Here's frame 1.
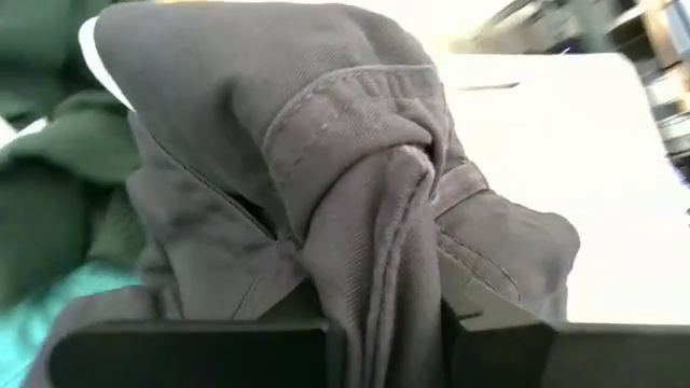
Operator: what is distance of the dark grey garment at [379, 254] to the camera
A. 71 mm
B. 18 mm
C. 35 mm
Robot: A
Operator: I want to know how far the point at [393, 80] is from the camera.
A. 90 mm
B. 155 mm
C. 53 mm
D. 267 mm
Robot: A
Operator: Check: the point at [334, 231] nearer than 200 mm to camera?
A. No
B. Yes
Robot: B
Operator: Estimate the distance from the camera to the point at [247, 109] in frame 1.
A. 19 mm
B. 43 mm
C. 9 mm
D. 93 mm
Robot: D
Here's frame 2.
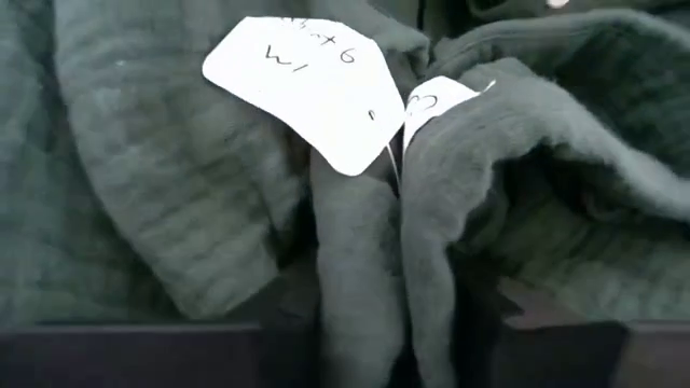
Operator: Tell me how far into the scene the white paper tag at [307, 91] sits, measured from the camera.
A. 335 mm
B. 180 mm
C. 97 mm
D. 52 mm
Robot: C
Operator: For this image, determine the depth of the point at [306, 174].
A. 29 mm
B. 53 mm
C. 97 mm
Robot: C
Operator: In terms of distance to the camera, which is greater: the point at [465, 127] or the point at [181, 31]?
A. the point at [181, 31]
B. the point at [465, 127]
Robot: A
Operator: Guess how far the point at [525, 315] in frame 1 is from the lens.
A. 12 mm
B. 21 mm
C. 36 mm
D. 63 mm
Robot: D
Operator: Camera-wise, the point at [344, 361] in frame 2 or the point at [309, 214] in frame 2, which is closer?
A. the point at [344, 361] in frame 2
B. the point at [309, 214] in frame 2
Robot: A
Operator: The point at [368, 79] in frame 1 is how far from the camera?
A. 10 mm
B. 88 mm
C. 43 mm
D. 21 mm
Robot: B
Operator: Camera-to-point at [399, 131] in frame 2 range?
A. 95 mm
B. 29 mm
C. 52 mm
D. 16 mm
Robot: A
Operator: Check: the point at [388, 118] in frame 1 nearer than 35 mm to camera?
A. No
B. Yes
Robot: A
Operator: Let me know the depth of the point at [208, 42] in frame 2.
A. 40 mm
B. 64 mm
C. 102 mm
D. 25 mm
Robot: C
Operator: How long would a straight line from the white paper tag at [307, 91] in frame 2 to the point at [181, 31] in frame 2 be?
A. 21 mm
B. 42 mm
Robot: B
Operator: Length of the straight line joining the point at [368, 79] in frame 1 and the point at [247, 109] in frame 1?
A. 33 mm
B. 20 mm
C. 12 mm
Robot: A
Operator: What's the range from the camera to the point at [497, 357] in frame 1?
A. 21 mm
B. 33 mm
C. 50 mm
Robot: C
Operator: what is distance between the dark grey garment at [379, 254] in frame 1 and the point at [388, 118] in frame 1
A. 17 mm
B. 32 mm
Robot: B
